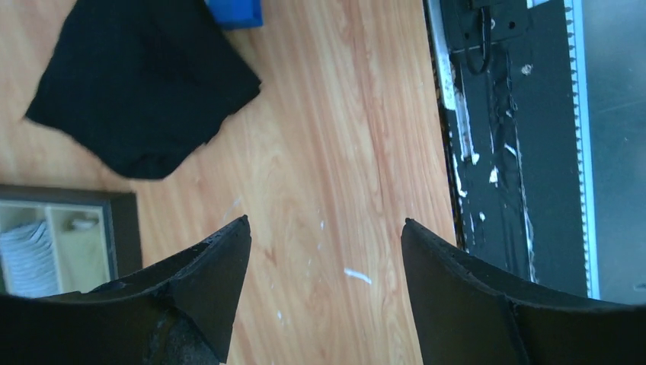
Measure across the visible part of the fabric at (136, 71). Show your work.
True span ≈ 16.8 cm
Opposite edges: (62, 26), (220, 123)
Apparent span = √((220 - 62)² + (123 - 26)²) = 185 px
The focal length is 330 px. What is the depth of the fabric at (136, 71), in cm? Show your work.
Depth = focal length × true span / apparent span = 330 × 16.8 / 185 = 30.0 cm
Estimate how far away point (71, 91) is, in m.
0.315
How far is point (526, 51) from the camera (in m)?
0.300
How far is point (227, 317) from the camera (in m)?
0.114
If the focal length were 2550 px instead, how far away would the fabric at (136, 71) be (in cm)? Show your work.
Depth = focal length × true span / apparent span = 2550 × 16.8 / 185 = 231.6 cm
